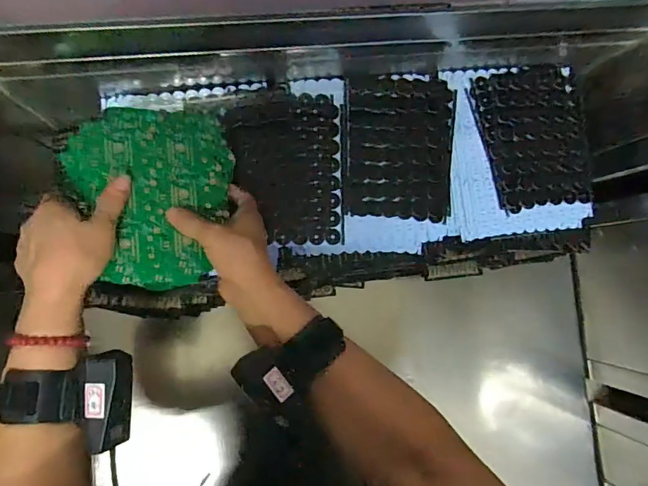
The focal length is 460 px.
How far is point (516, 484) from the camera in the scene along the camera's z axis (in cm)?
83.2

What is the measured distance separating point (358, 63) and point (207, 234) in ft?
0.903

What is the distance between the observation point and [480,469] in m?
0.352

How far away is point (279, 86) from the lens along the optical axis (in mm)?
522

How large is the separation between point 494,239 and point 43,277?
1.629ft

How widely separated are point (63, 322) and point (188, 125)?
8.47 inches

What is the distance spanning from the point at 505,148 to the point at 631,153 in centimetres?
16.0

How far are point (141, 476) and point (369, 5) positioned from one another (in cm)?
71.6

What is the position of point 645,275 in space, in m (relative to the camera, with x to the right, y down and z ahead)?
(0.407, 0.041, 0.596)

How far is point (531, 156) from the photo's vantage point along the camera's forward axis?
56.3 cm

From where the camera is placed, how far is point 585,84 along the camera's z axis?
1.992 ft

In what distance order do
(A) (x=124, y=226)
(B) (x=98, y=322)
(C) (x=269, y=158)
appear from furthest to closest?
(B) (x=98, y=322) > (C) (x=269, y=158) > (A) (x=124, y=226)

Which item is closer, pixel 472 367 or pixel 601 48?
pixel 601 48

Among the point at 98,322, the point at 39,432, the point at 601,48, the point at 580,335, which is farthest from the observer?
the point at 98,322

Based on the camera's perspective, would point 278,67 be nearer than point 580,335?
Yes

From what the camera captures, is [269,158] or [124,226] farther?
[269,158]

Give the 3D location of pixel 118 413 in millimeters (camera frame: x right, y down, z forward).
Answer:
(-154, 128, 333)

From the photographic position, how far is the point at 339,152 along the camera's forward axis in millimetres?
527

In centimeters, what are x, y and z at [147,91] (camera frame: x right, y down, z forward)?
(-19.8, -16.8, 50.7)

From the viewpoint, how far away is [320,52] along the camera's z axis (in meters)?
0.520

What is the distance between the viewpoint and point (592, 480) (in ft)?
2.368

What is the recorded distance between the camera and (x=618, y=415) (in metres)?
0.670

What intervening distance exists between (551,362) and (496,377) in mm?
114
